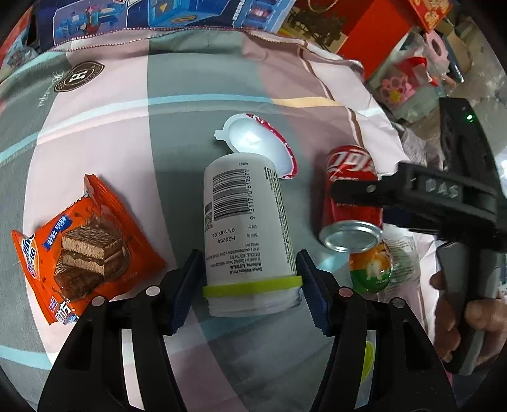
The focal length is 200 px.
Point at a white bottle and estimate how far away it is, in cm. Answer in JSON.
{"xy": [244, 215], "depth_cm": 9.4}
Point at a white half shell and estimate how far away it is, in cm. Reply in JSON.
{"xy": [256, 139], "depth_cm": 16.3}
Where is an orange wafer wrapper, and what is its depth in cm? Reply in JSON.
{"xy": [82, 240], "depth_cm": 7.3}
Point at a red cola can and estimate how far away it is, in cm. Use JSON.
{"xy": [348, 165], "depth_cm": 15.9}
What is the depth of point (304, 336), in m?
0.12
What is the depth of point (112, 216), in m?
0.09
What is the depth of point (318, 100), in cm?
24.9
